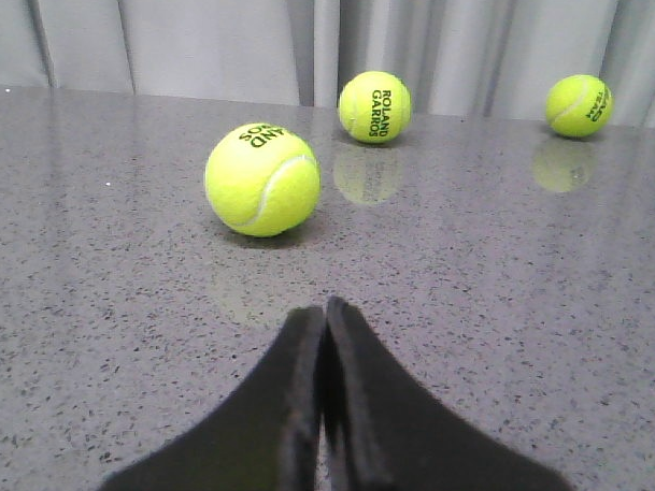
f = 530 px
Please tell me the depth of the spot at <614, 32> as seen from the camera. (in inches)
23.9 inches

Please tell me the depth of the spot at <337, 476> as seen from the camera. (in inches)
3.6 inches

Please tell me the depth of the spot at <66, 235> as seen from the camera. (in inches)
12.3 inches

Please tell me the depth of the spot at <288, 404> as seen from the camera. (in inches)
3.1 inches

